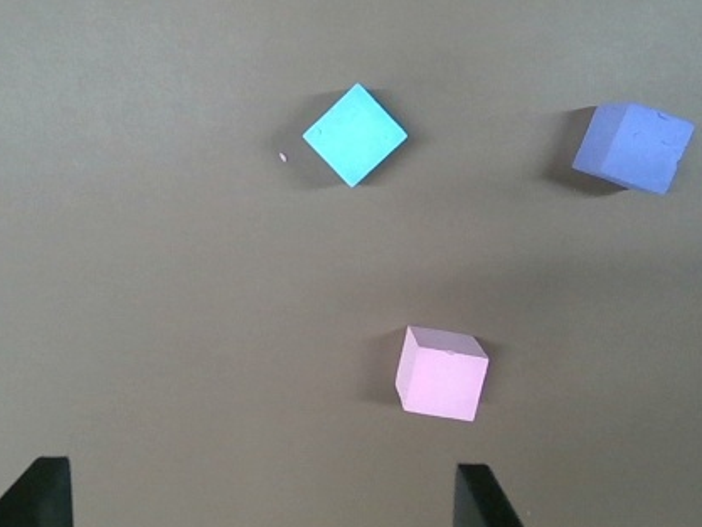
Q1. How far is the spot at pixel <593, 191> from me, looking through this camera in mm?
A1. 608

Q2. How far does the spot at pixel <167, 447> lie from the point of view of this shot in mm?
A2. 635

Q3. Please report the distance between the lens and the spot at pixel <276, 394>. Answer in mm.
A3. 630

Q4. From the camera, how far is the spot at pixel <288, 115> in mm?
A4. 577

